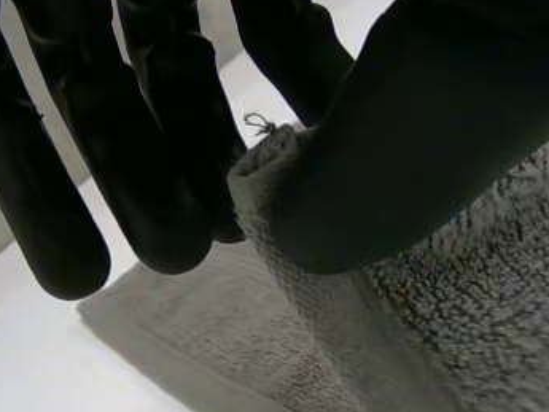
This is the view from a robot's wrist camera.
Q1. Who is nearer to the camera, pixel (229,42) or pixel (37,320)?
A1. Pixel (37,320).

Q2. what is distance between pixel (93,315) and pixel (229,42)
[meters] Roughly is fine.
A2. Approx. 0.51 metres.

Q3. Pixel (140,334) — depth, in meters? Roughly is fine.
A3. Approx. 0.41 metres.

